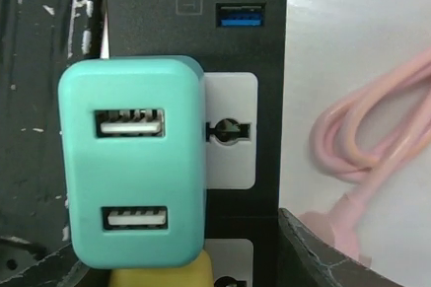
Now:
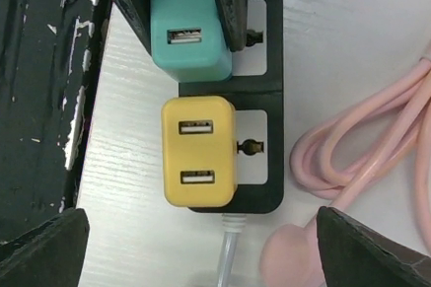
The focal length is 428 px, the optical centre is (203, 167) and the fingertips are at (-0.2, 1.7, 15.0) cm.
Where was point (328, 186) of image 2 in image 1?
[354, 168]
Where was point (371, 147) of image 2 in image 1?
[402, 122]
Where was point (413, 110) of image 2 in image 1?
out of view
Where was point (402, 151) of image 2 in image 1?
out of view
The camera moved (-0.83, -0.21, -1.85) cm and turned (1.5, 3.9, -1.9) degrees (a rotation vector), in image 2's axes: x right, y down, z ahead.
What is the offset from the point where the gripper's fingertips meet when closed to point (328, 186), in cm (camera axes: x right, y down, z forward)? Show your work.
In image 1: (354, 168)
Lens distortion: small
With the camera's turn undone = (354, 168) rotated by (-1.5, -3.9, 1.9) degrees = (322, 183)
Shift in x = 322 − 328 = -6 px, too small to triangulate
Estimated depth ≈ 21.9 cm
Right of the camera = (x − centre x) × depth ÷ focal length = (328 − 203) × 21.9 ÷ 428 = 6.4 cm
Down from the camera = (y − centre y) × depth ÷ focal length = (186 − 167) × 21.9 ÷ 428 = 1.0 cm
Offset = (right, down, depth) − fingertips = (6.4, 1.0, 21.9) − (-0.2, 1.7, 15.0) = (6.6, -0.7, 6.9) cm
Between the fingers? no
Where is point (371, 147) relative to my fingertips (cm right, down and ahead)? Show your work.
In image 1: (402, 122)
Lens distortion: small
With the camera's turn undone = (402, 122) rotated by (-1.5, -3.9, 1.9) degrees = (368, 140)
Shift in y = 140 − 147 = -7 px, too small to triangulate
Estimated depth ≈ 22.3 cm
Right of the camera = (x − centre x) × depth ÷ focal length = (371 − 203) × 22.3 ÷ 428 = 8.8 cm
Down from the camera = (y − centre y) × depth ÷ focal length = (147 − 167) × 22.3 ÷ 428 = -1.0 cm
Offset = (right, down, depth) − fingertips = (8.8, -1.0, 22.3) − (-0.2, 1.7, 15.0) = (9.0, -2.7, 7.3) cm
Between the fingers? no
